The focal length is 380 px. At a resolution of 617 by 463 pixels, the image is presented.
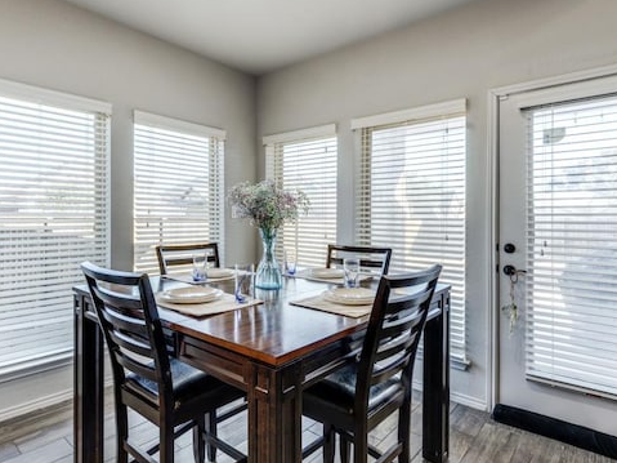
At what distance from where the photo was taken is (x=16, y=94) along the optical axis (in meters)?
2.24

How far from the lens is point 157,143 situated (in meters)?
3.05

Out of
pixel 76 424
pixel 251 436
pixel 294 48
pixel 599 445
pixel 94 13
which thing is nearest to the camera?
pixel 251 436

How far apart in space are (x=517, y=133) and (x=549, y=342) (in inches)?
51.2

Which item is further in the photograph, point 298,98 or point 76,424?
point 298,98

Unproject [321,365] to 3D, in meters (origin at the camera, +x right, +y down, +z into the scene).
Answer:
(0.04, 0.44, 1.26)

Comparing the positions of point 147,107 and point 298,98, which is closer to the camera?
point 147,107

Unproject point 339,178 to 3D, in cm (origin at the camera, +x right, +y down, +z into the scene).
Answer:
(26, -46, 334)

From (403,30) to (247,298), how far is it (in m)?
2.40

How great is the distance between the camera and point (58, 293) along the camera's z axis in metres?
2.50

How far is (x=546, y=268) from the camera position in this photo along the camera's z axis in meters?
2.44

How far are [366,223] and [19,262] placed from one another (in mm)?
2486

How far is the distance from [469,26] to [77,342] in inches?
120

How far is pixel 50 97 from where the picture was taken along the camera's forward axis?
240 cm

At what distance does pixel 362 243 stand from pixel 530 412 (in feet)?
5.11

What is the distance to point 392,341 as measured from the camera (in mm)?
1514

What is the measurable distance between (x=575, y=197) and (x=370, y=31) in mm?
1847

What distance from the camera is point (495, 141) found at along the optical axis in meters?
2.56

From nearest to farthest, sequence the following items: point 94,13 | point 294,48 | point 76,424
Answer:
point 76,424 → point 94,13 → point 294,48

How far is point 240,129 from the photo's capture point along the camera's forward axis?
12.3 feet

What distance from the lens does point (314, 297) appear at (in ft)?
5.95

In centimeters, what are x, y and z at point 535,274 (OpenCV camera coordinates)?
(139, 26, 247)

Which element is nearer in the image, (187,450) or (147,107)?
(187,450)
